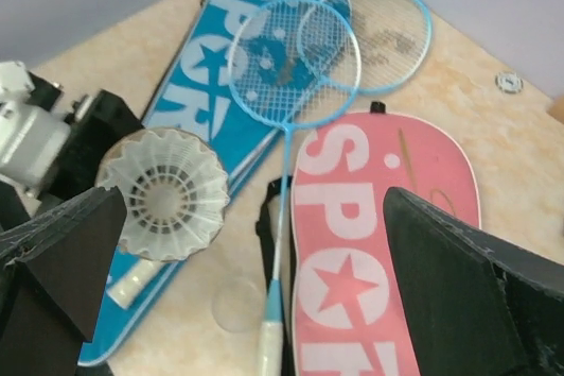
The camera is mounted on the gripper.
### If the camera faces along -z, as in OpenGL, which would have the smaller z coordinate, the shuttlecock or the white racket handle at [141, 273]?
the white racket handle

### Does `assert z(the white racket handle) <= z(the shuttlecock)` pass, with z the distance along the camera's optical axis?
no

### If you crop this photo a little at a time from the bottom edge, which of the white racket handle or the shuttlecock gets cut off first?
the white racket handle

